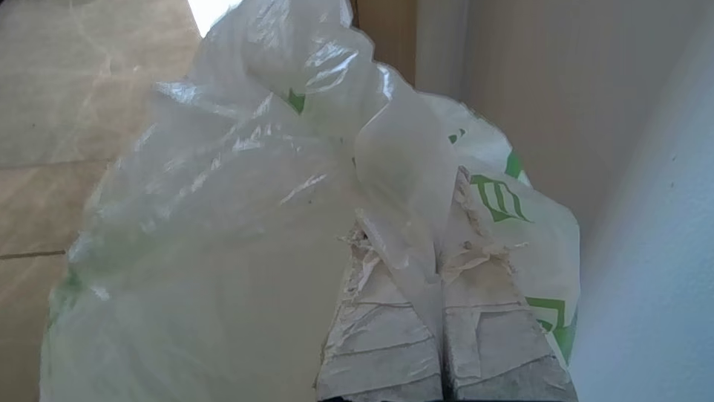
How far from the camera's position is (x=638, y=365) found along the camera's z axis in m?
0.28

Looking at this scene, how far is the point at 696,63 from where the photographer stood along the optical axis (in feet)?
0.67

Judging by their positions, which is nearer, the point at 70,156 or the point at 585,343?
the point at 585,343

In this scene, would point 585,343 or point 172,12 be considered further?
point 172,12

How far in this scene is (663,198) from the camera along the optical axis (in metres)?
0.24

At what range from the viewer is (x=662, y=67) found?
0.747 ft

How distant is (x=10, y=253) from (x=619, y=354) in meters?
1.06

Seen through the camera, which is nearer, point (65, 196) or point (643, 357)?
point (643, 357)

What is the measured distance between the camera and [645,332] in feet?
0.87

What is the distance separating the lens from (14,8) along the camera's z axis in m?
1.59

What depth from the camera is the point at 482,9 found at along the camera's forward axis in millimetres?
528

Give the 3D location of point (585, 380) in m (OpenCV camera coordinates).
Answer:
(0.171, 0.135, 0.350)

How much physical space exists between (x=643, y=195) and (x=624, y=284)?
0.06 meters

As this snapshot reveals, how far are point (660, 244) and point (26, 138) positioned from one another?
133.6 centimetres

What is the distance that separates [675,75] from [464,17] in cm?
41.6

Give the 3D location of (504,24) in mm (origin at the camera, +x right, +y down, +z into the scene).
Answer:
(142, -170, 458)

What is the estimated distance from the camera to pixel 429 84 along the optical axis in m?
0.67
